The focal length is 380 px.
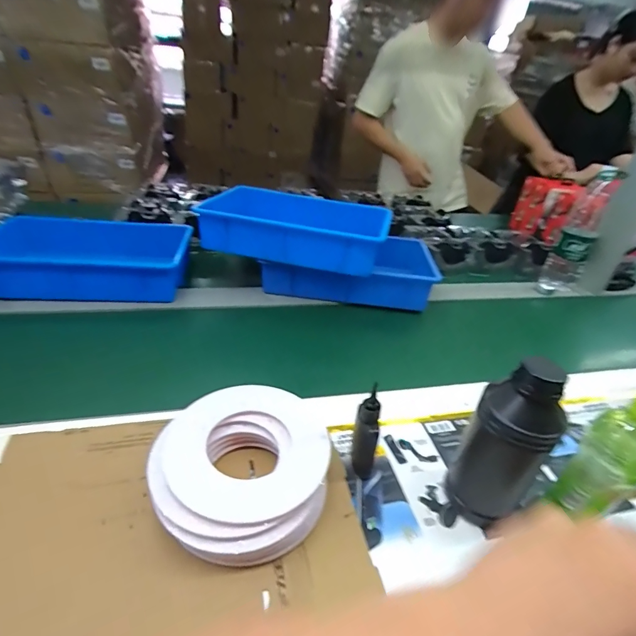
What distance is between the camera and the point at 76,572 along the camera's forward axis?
0.394 meters

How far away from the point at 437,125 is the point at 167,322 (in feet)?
4.403

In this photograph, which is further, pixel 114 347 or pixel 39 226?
pixel 39 226

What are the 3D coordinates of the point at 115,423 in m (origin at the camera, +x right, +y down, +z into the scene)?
(-0.288, 0.150, 0.543)

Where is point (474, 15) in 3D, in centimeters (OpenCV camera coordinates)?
(52.9, -102.2, 129.3)

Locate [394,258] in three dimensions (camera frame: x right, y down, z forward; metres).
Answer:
(0.212, -0.166, 1.062)

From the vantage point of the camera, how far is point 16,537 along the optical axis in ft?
1.346

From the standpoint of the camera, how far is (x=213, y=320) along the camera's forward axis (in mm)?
854

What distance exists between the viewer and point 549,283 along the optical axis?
1.097 meters

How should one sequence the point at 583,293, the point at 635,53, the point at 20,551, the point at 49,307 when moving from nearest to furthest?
the point at 20,551
the point at 49,307
the point at 583,293
the point at 635,53

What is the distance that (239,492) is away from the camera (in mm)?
418

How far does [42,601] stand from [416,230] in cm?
116.7

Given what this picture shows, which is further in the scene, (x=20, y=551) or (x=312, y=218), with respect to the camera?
(x=312, y=218)

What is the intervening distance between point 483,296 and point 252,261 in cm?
66.6

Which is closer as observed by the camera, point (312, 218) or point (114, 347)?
point (114, 347)

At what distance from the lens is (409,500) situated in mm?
485

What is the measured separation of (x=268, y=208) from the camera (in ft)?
3.209

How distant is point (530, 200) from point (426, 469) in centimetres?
125.3

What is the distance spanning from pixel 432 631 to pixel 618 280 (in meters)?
1.291

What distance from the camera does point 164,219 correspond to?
1.058 m

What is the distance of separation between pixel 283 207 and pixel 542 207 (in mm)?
950

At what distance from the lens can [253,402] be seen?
1.712 ft

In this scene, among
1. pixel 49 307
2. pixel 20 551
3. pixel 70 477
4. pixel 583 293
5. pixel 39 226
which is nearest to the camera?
pixel 20 551
